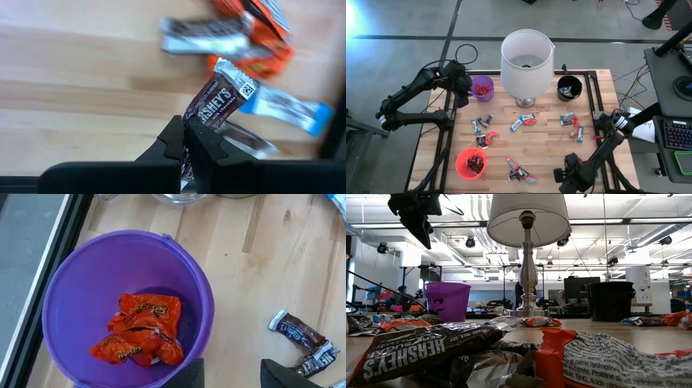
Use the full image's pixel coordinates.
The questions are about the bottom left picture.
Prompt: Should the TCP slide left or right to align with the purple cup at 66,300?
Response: left

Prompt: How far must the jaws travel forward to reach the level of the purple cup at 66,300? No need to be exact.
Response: approximately 13cm

